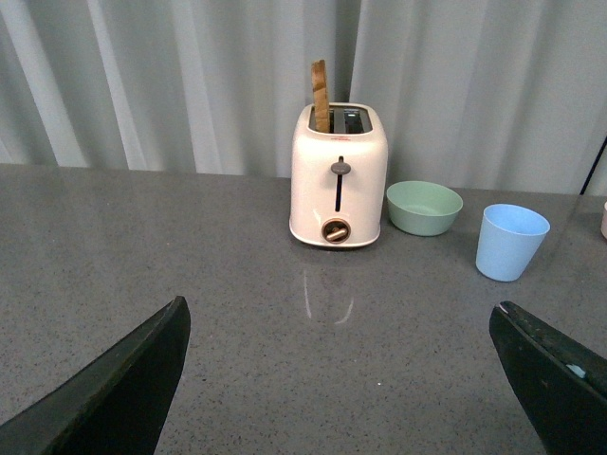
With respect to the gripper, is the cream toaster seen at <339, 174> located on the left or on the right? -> right
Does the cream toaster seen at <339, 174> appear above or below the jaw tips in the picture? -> above
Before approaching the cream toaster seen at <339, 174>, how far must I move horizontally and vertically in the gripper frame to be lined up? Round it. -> right 1 inch, down 4 inches
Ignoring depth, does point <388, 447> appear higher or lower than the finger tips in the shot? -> lower
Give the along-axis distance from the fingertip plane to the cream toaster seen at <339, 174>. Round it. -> approx. 15 inches
